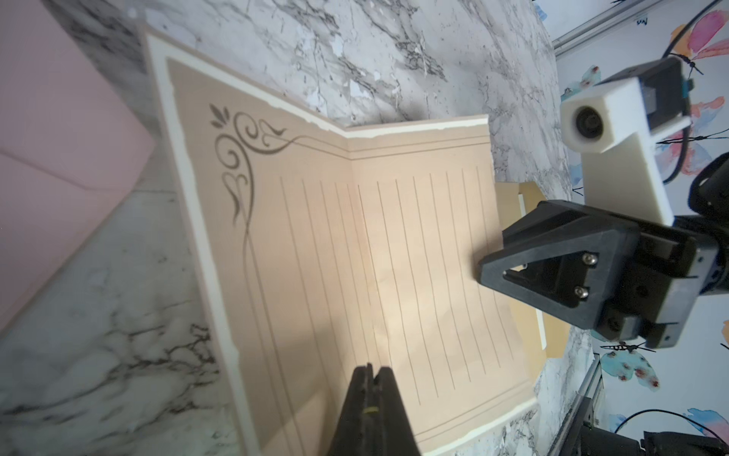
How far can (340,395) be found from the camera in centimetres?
10.3

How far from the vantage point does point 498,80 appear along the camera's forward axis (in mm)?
329

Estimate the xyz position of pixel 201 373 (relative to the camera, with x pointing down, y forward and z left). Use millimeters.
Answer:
(45, 87, 57)

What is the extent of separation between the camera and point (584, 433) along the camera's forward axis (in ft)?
1.227

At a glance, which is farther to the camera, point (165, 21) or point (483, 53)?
point (483, 53)

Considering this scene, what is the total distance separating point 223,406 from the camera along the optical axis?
0.297 ft

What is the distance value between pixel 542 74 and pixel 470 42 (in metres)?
0.351

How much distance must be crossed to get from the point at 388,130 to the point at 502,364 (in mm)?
152

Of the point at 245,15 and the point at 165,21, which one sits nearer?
the point at 165,21

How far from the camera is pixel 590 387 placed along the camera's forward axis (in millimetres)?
503

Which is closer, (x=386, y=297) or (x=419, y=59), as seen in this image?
(x=386, y=297)

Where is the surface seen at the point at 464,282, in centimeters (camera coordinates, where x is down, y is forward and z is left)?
(2.8, 15.4, -5.8)

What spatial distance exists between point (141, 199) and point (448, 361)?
159 millimetres

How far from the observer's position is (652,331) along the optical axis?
135mm

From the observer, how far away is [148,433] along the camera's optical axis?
3.02 inches

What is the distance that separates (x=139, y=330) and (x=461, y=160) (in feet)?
0.543

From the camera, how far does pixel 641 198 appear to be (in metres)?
0.146

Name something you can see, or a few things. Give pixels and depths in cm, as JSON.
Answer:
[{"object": "sheet", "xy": [394, 257], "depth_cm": 14.3}]
